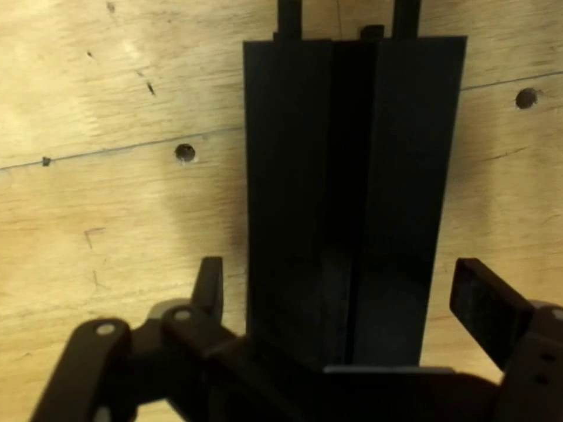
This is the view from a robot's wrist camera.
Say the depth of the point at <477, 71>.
20.1 centimetres.
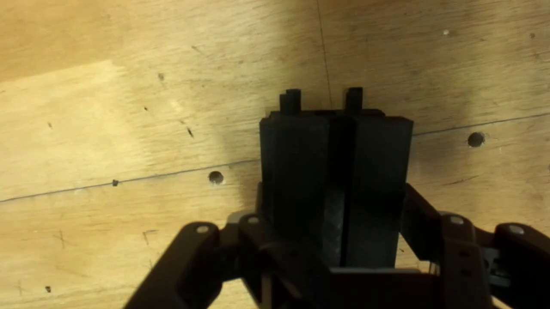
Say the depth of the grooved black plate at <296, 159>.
13.7 centimetres.
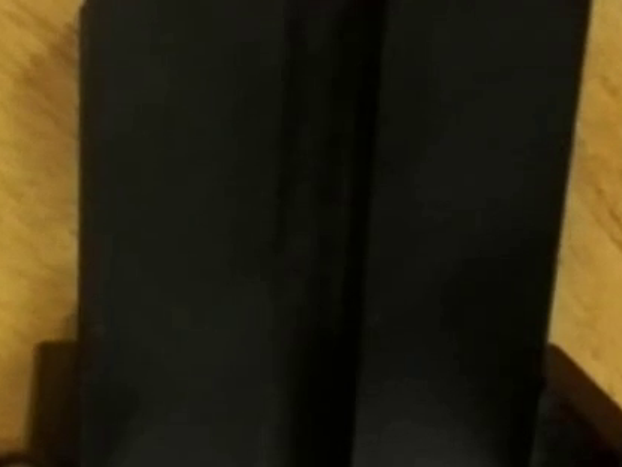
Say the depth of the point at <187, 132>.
14.6 centimetres.
